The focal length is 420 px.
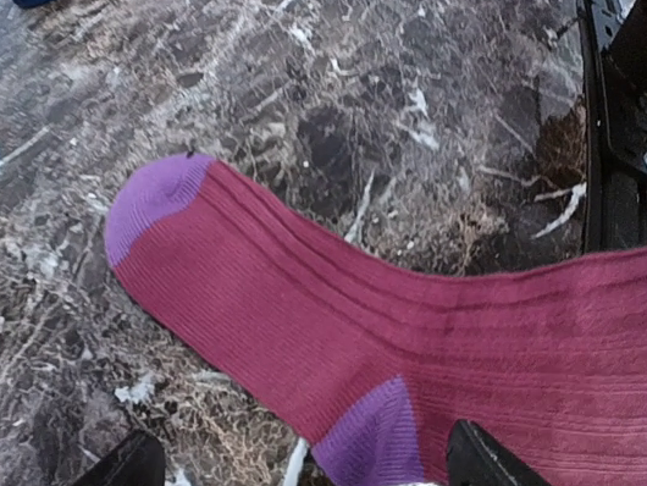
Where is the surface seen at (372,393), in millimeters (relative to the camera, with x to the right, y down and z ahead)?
(19, 56, 149)

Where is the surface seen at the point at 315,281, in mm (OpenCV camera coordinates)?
(-3, 16, 172)

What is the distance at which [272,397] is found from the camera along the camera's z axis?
0.153 m

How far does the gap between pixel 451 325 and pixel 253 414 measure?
0.084m

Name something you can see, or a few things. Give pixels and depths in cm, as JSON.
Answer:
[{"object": "ribbed magenta-pink sock", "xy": [404, 326], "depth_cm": 16.0}]

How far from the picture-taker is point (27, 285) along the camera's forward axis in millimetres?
171

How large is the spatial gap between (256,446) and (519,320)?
10.7 centimetres

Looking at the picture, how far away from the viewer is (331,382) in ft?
0.504

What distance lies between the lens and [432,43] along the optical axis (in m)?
0.252

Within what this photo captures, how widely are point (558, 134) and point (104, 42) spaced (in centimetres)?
31.1

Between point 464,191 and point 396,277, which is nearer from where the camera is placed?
point 396,277

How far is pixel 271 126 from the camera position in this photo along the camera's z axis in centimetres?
21.5

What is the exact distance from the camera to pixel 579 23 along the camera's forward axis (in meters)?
0.284

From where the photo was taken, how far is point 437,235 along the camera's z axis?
191 mm

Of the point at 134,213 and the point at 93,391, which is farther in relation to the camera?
the point at 134,213

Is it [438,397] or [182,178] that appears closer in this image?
[438,397]

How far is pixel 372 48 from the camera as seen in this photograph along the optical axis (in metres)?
0.246

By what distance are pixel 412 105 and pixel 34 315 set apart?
227 millimetres
